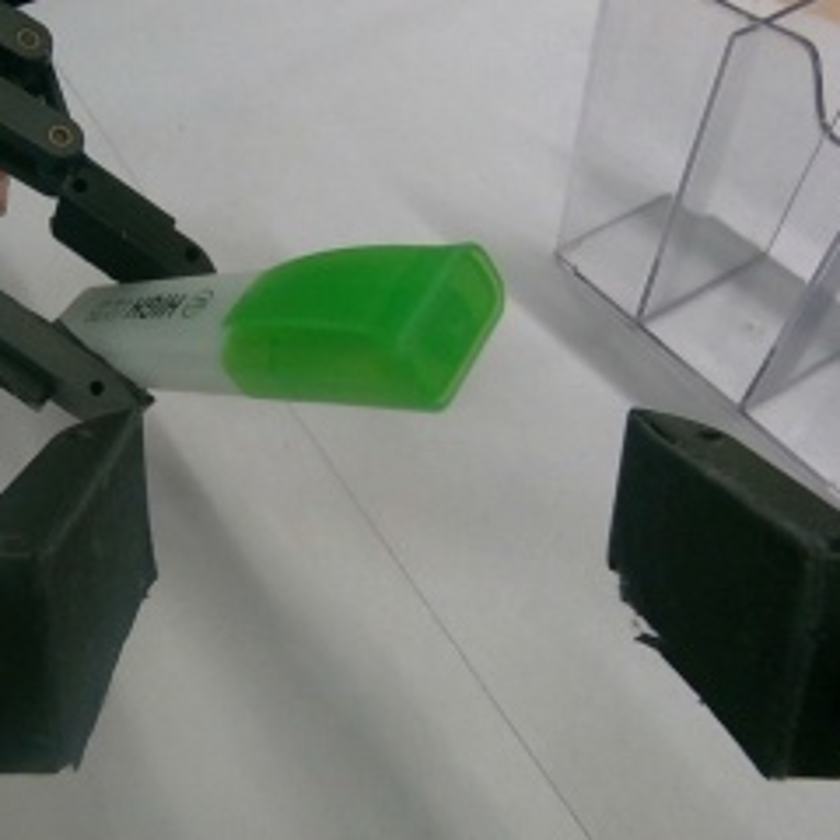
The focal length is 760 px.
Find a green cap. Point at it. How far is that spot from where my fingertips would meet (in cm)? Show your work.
Where the fingertips would meet: pixel (373, 463), depth ≈ 11.2 cm
Green cap: pixel (358, 327), depth ≈ 10.8 cm
Ahead = object depth - fingertip depth = 10.8 - 11.2 = -0.4 cm
Right of the fingertips ≈ -0.2 cm
Down from the fingertips ≈ -2.0 cm
Total distance = √(ahead² + right² + down²) = √((-0.4)² + (-0.2)² + (-2.0)²) = 2.0 cm
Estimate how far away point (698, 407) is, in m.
0.22
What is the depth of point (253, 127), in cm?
33.0
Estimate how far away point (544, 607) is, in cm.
19.2
